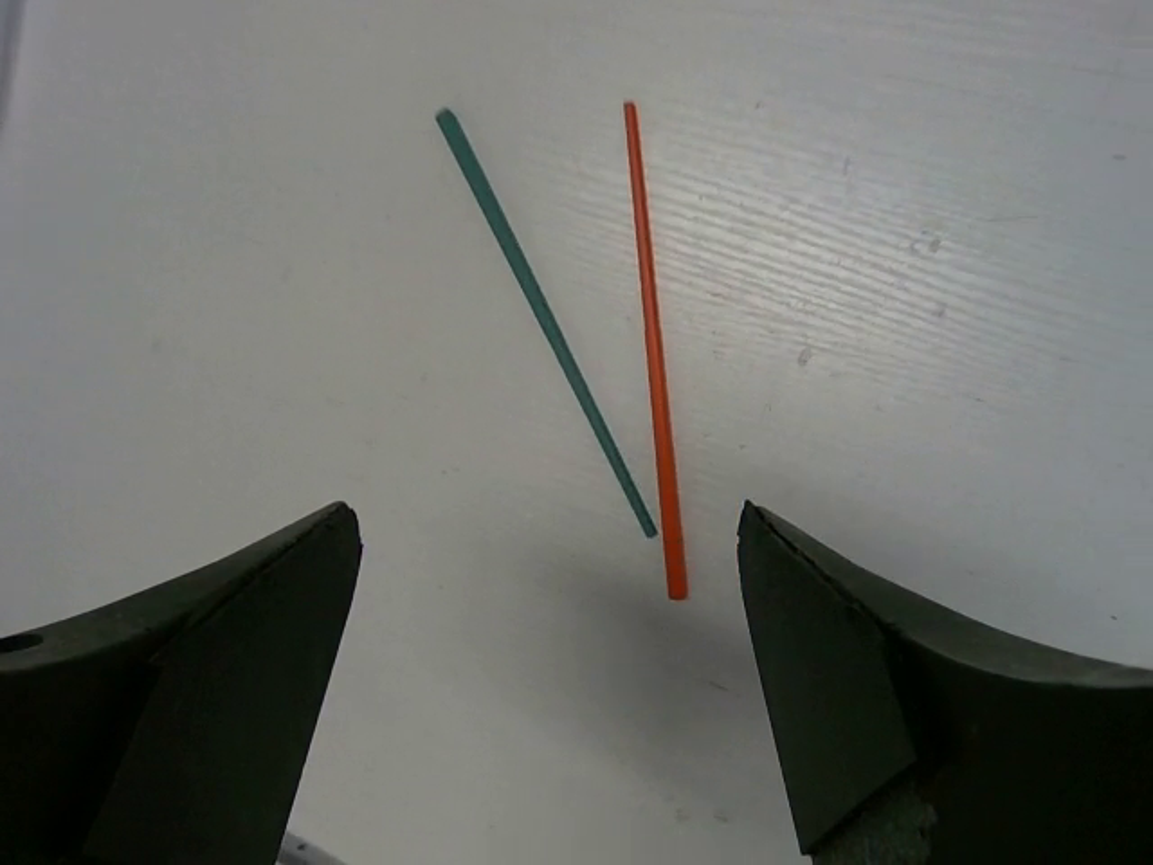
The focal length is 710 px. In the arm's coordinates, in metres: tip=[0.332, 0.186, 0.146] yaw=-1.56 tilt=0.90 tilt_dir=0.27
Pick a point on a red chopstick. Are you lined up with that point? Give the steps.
Red chopstick: at (654, 346)
Where the gripper would land if lowered straight down: (663, 479)
Offset right in the picture ≈ -0.003 m
Offset up in the picture ≈ 0.051 m
Picture right, in the arm's axes = (cos(yaw), sin(yaw)) = (cos(-1.56), sin(-1.56)) = (0.011, -1.000)
Picture up, in the arm's axes = (-sin(yaw), cos(yaw)) = (1.000, 0.011)
Move = offset right * picture right + offset up * picture up = -0.003 * (0.011, -1.000) + 0.051 * (1.000, 0.011) = (0.051, 0.004) m
New position = tip + move = (0.332, 0.186) + (0.051, 0.004) = (0.383, 0.190) m
Length of the move = sqrt(0.051^2 + 0.004^2) = 0.051 m
Lined up (within 0.02 m)? 0.051 >= 0.02, so no
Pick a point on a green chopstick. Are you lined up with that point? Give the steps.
Green chopstick: at (451, 127)
Where the gripper would land if lowered straight down: (663, 479)
Offset right in the picture ≈ -0.086 m
Offset up in the picture ≈ 0.141 m
Picture right, in the arm's axes = (cos(yaw), sin(yaw)) = (cos(-1.56), sin(-1.56)) = (0.011, -1.000)
Picture up, in the arm's axes = (-sin(yaw), cos(yaw)) = (1.000, 0.011)
Move = offset right * picture right + offset up * picture up = -0.086 * (0.011, -1.000) + 0.141 * (1.000, 0.011) = (0.140, 0.088) m
New position = tip + move = (0.332, 0.186) + (0.140, 0.088) = (0.472, 0.274) m
Length of the move = sqrt(0.140^2 + 0.088^2) = 0.165 m
Lined up (within 0.02 m)? 0.165 >= 0.02, so no
